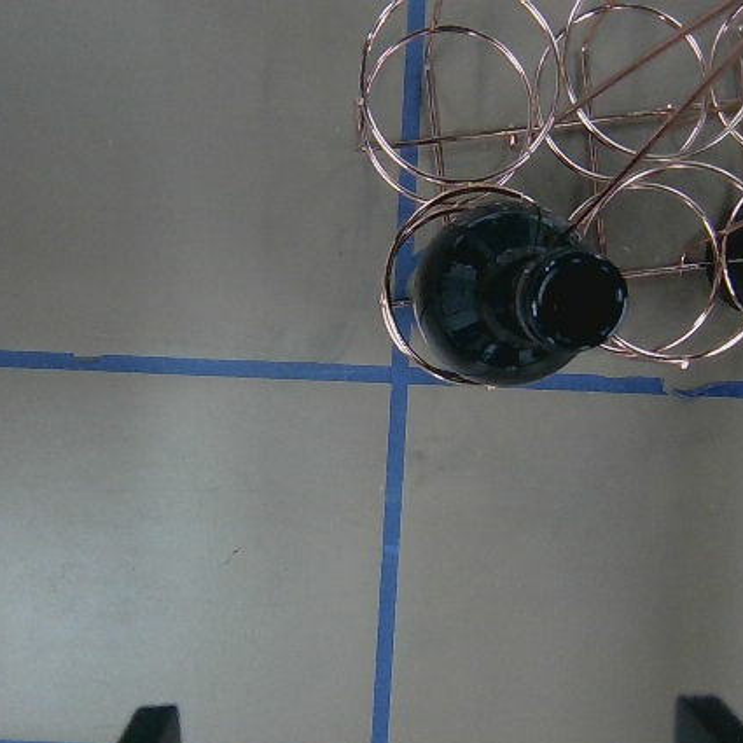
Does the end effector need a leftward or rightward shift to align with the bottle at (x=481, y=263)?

Right.

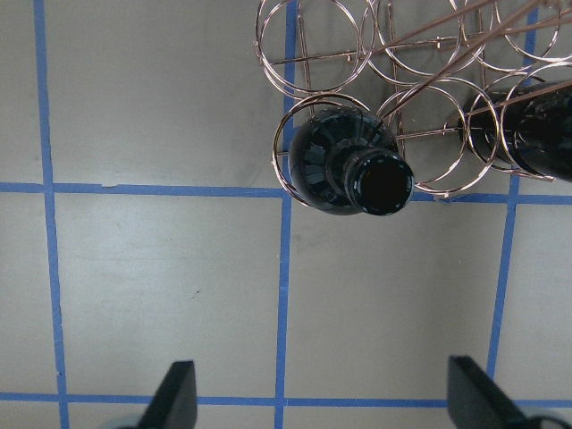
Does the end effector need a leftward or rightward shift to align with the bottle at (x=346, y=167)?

Right.

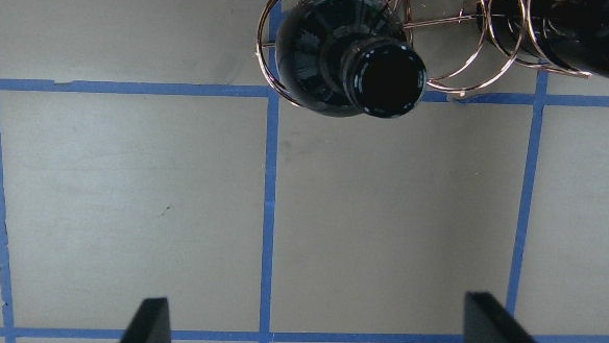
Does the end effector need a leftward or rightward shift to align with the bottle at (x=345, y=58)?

Right.

